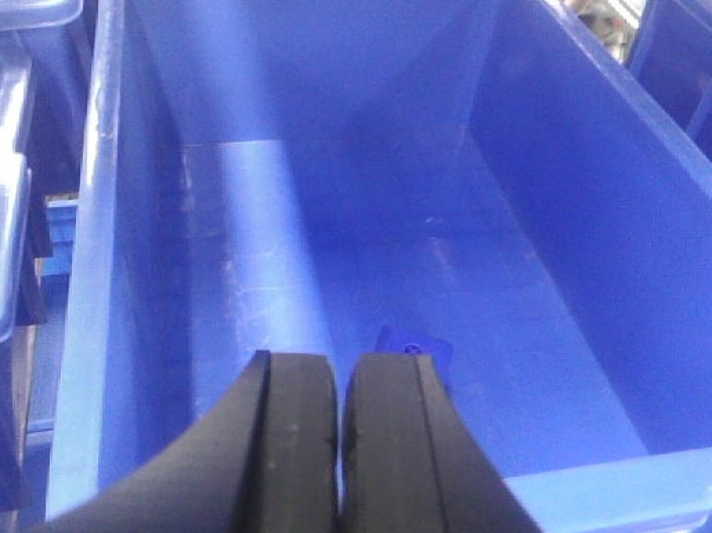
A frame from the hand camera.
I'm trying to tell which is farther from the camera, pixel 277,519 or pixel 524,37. pixel 524,37
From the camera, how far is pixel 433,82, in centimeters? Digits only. 64.9
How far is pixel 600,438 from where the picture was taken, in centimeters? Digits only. 45.8
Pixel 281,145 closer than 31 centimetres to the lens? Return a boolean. False
